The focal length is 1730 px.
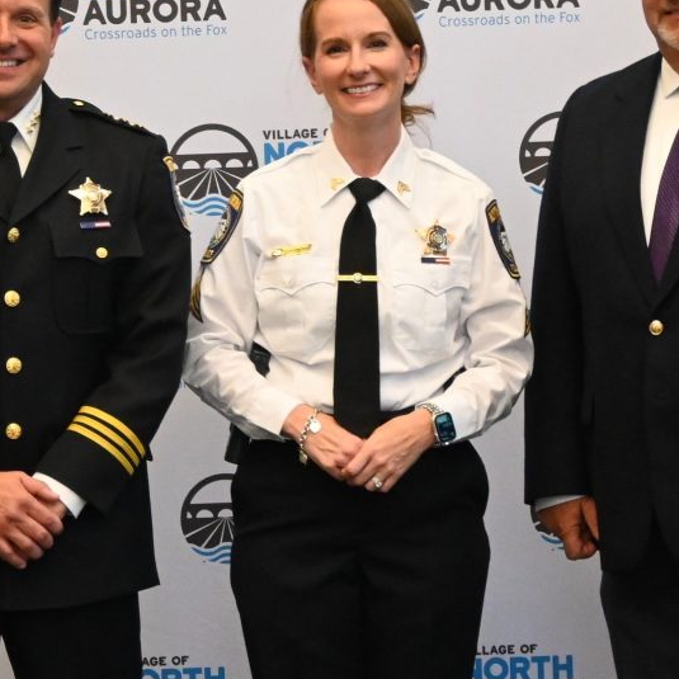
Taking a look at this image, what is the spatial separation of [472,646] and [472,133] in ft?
3.50

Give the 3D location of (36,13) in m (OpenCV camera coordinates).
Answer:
(-0.44, -0.47, 2.54)

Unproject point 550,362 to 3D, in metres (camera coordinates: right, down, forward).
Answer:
(0.33, 0.04, 2.72)

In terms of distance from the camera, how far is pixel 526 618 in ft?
11.0

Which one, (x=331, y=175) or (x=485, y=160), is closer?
(x=331, y=175)

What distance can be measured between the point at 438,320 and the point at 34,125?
0.67 meters

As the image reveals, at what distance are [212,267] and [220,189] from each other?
2.03ft

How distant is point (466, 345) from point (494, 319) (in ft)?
0.22

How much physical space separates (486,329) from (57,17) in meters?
0.80

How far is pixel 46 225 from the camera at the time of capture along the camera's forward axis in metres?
2.52

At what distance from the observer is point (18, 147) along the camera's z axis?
2578 mm

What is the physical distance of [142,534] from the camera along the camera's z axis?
259cm

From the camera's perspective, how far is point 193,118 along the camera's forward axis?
10.8 ft

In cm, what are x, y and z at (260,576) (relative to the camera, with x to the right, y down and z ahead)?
(-12, 36, 259)

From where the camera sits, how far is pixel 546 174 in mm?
3145

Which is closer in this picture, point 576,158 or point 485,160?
point 576,158

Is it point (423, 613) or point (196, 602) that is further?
point (196, 602)

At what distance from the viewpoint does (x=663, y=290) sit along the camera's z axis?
2560mm

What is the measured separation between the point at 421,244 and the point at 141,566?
2.12 ft

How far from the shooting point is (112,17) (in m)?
3.27

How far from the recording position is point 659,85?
8.87 feet
